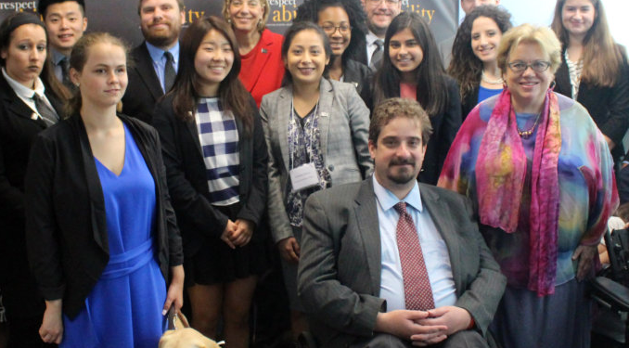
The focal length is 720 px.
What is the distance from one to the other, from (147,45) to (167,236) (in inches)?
51.6

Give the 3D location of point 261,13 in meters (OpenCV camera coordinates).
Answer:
(-0.27, -0.80, 3.62)

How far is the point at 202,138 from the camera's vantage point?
2.93m

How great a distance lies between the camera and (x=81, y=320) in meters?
2.27

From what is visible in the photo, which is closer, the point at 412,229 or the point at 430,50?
the point at 412,229

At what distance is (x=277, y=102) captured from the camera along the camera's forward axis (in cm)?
318

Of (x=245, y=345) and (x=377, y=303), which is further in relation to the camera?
(x=245, y=345)

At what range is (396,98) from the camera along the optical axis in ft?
8.52

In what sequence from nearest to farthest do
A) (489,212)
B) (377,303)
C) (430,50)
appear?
(377,303)
(489,212)
(430,50)

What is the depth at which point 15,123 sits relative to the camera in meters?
2.78

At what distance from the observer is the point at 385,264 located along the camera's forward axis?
2.48 meters

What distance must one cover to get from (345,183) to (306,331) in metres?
0.70

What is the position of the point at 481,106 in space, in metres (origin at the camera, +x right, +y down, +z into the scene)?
(0.68, -0.27, 2.99)

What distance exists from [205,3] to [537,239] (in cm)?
250

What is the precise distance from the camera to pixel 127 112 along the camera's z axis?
327 centimetres

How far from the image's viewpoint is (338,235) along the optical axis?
2.52 meters

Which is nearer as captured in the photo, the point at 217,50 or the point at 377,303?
the point at 377,303

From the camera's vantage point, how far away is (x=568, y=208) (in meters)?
2.80

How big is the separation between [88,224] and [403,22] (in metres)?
1.76

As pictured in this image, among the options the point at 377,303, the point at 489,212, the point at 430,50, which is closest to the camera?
the point at 377,303

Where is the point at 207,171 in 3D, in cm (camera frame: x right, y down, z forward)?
(-44, -1, 295)

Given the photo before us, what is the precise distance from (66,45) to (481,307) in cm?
235

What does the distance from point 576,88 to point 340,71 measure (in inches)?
47.3
